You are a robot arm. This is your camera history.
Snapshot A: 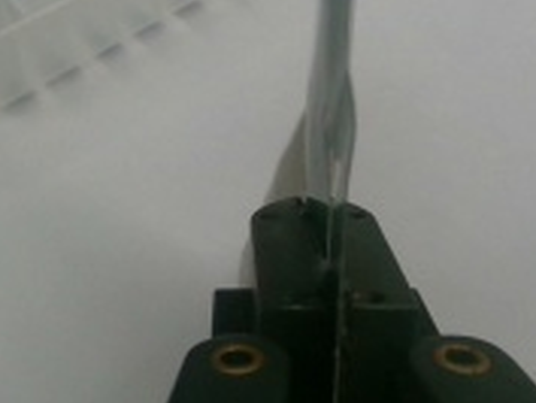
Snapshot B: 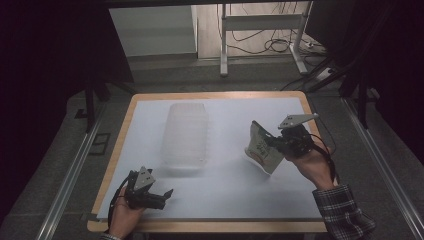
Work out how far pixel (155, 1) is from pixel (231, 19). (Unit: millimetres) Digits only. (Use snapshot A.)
42
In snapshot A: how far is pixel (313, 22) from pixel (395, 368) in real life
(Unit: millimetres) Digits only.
290
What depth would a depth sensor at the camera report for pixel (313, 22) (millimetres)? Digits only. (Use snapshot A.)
345
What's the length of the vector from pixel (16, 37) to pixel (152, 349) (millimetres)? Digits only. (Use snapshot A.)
140
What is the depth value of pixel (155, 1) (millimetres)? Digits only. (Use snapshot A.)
320
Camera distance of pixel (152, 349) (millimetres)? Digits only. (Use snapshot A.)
251
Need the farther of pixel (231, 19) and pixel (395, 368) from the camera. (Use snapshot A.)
pixel (231, 19)
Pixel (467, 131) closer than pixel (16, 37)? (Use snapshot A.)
no
